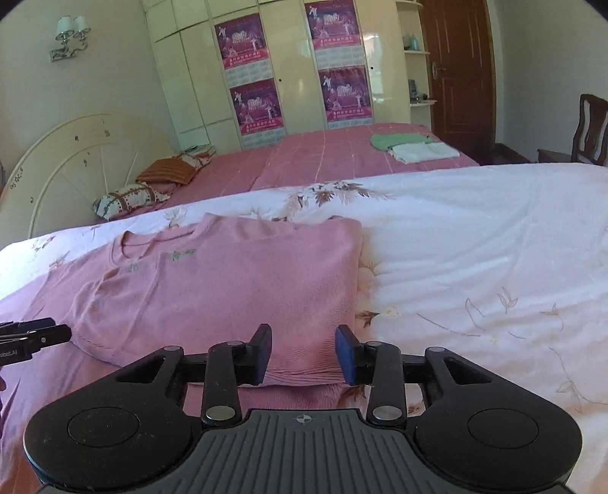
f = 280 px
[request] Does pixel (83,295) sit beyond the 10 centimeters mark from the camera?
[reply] Yes.
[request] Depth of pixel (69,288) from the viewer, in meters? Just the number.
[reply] 0.322
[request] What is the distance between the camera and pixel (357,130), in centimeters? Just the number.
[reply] 166.4
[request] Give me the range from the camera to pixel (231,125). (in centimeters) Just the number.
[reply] 222.3
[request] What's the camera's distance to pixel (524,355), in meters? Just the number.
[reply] 0.145
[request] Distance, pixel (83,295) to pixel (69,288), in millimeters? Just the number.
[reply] 69
